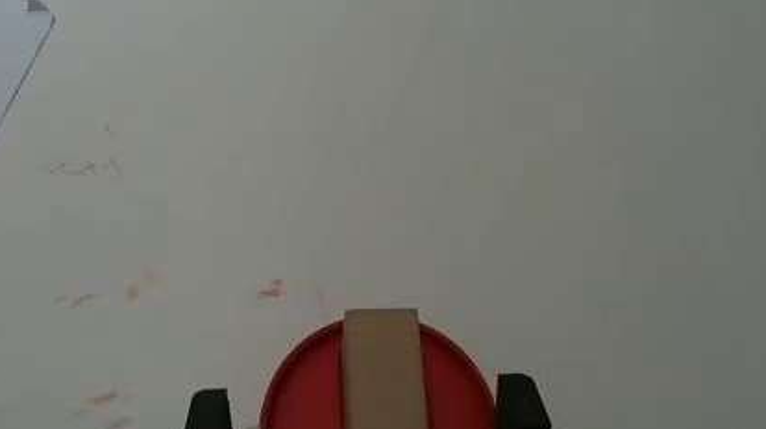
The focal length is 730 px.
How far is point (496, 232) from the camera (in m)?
0.239
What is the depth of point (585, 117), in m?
0.267
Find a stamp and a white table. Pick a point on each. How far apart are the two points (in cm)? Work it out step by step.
Stamp: at (383, 413), depth: about 17.5 cm
White table: at (531, 89), depth: about 27.4 cm
Difference in the image plane: about 11.4 cm
Depth difference = 27.4 - 17.5 = 9.9 cm
Straight-line distance = sqrt(difference in the image plane^2 + depth difference^2) = sqrt(11.4^2 + 9.9^2) = 15.1 cm
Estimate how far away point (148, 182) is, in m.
0.251
